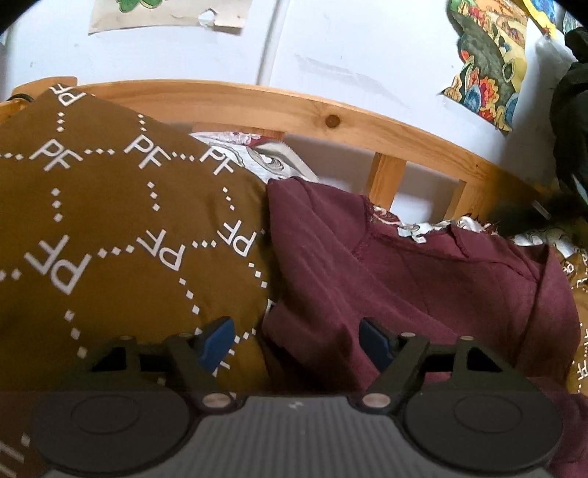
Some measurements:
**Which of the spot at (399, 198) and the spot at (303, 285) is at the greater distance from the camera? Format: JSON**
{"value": "spot at (399, 198)"}

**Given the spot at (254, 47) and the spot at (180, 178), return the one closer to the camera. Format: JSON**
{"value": "spot at (180, 178)"}

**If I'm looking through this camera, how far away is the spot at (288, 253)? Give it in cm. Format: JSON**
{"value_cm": 20.0}

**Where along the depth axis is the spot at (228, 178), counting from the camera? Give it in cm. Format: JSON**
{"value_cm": 22.9}

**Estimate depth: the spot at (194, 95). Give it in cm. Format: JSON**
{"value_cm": 27.6}

